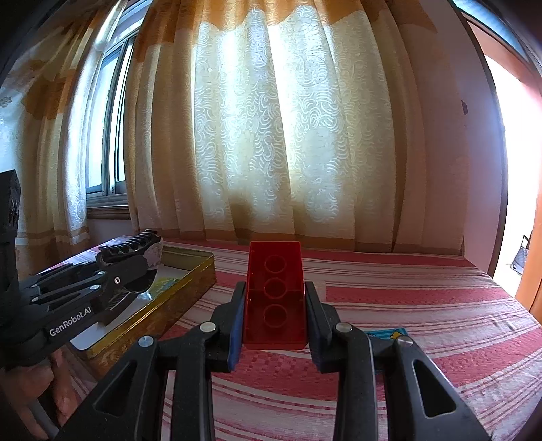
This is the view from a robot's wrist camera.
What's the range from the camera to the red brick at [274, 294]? The estimated depth of the red brick at [274, 294] from the camera is 10.6cm.
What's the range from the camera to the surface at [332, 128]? The estimated depth of the surface at [332, 128] from the camera is 41.0cm.
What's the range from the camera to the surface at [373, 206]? The estimated depth of the surface at [373, 206] from the camera is 46.2cm.
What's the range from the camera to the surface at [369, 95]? The estimated depth of the surface at [369, 95] from the camera is 37.9cm.
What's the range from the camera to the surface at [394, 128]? The estimated depth of the surface at [394, 128] from the camera is 38.3cm.
